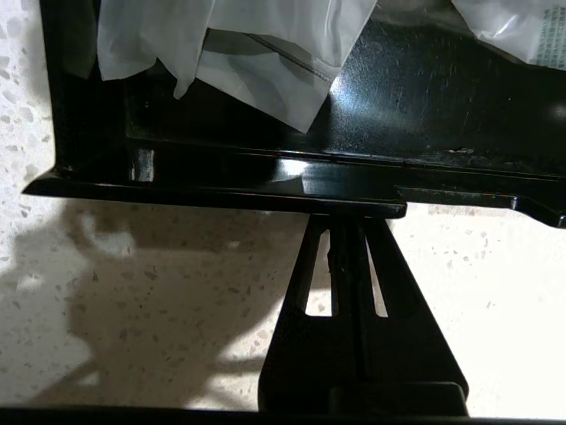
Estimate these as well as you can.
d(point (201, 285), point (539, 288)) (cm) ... 16.1
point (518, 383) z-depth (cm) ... 19.8
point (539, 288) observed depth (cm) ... 18.0
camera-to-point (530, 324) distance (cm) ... 18.6
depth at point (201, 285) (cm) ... 15.9
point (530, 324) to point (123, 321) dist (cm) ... 19.4
